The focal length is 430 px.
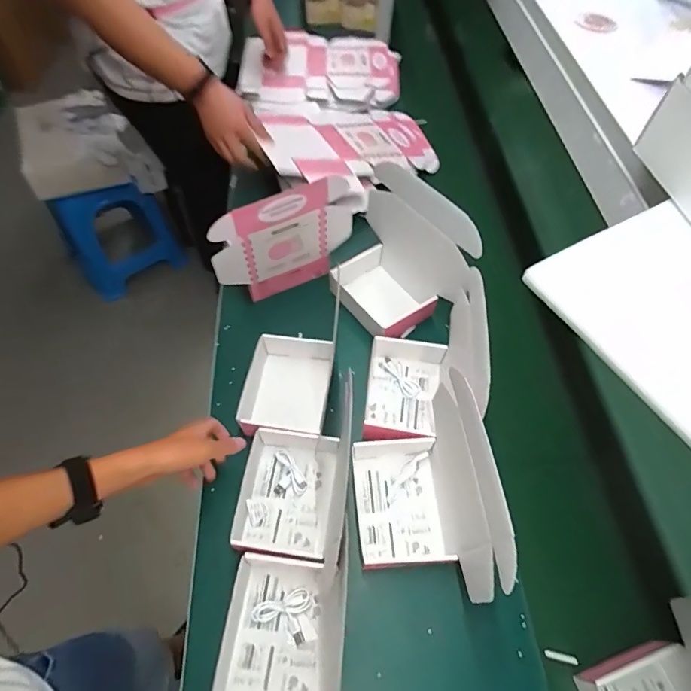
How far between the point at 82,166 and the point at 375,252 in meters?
0.956

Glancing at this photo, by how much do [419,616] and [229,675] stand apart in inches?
9.57

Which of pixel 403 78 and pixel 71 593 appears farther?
pixel 403 78

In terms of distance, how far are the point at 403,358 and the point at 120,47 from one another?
0.821m

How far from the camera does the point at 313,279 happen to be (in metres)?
0.826

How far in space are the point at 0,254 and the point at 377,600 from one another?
1.770 m

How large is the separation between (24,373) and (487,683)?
1.850 meters

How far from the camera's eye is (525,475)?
0.736 metres

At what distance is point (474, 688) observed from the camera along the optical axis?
524 millimetres

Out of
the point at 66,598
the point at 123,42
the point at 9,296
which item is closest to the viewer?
the point at 123,42

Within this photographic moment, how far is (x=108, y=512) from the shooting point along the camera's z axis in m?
1.033

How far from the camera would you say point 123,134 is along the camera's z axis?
4.280 ft

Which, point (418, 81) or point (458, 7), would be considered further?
point (418, 81)

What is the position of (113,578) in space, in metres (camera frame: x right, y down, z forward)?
(-0.535, 0.537, 1.002)

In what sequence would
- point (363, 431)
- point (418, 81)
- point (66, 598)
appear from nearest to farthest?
point (363, 431) → point (66, 598) → point (418, 81)

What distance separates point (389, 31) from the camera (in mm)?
1280

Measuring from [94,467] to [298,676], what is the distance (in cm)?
34.8

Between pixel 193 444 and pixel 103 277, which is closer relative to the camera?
pixel 193 444

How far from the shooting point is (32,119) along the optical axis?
48.91 inches

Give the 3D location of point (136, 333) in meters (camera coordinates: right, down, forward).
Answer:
(-0.848, -0.047, 1.765)

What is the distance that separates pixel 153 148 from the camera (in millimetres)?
1260

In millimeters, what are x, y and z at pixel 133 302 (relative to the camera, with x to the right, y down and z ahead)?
(-820, -165, 1683)

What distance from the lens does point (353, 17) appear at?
1.282m
